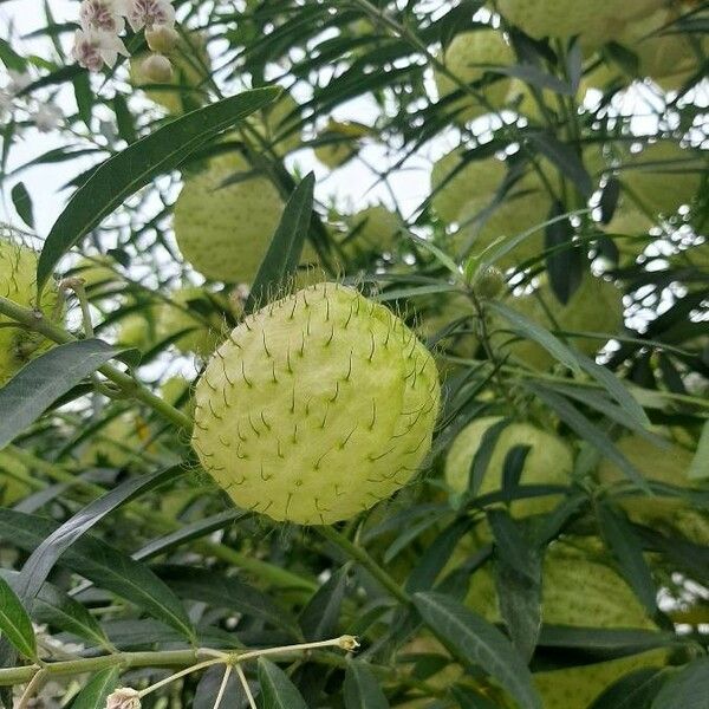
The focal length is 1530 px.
The camera sees the surface at (249, 368) at a depth of 37 centimeters.
The nearer to the camera, of the narrow green leaf located at (141, 170) and the pink-tinged flower located at (97, 49), is the narrow green leaf.
Seen from the camera, of the surface at (580, 492) and the large green seed pod located at (316, 407) the further one is the surface at (580, 492).
The picture puts the surface at (84, 223) at a depth of 38 centimeters.
The distance from the camera to the surface at (92, 358) is 36 centimeters.
The segment joining the large green seed pod located at (316, 407) and the surface at (84, 223) has a length of 8 centimeters.
